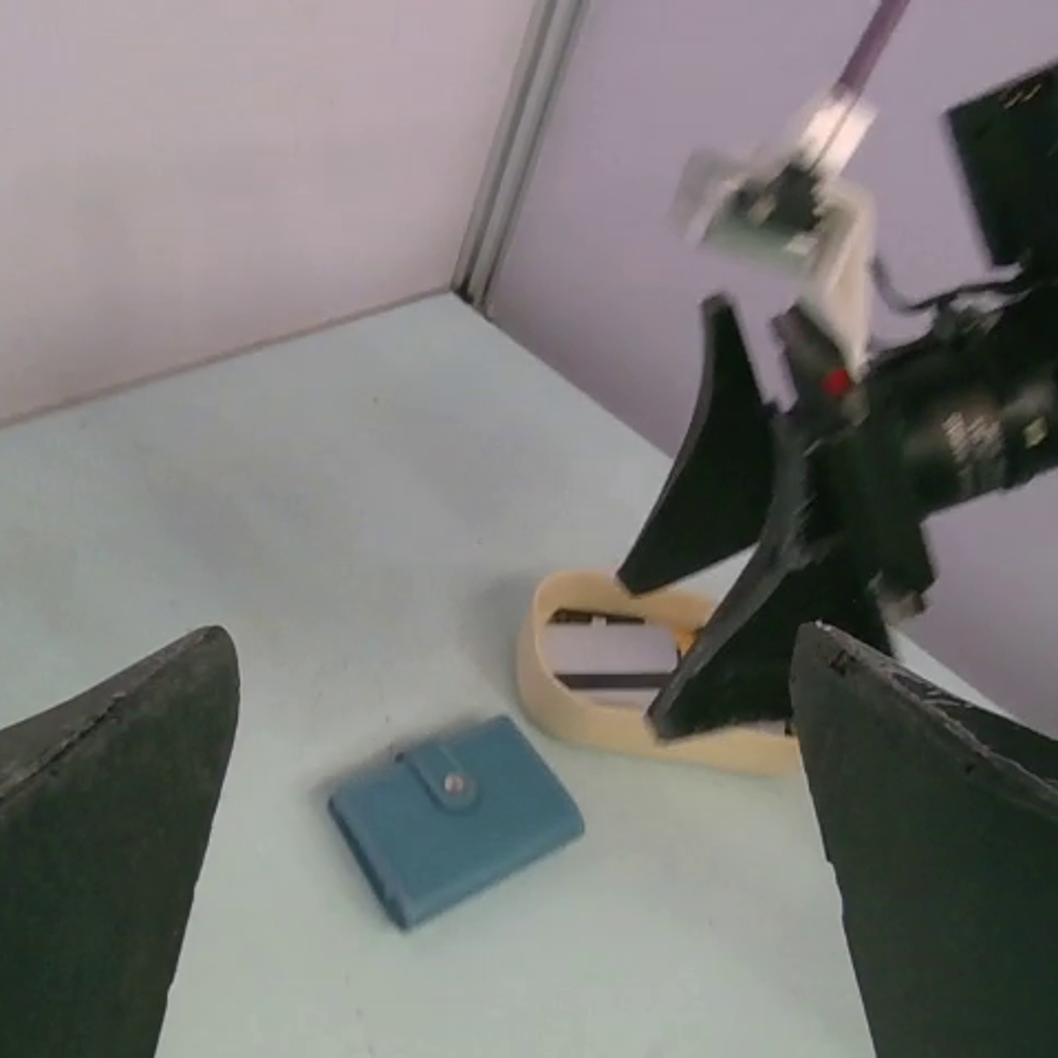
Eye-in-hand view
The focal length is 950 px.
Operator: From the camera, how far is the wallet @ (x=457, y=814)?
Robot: It's 446 mm away.
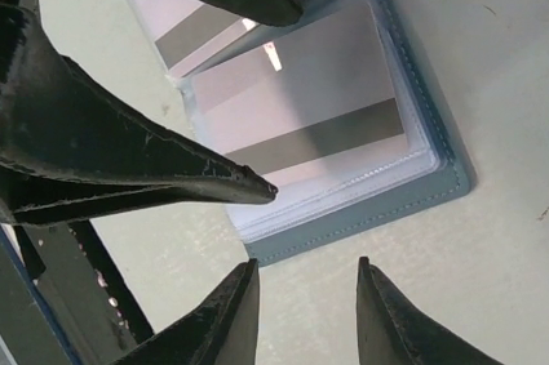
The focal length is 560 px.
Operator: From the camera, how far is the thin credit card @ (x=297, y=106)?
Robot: It's 212 mm away.
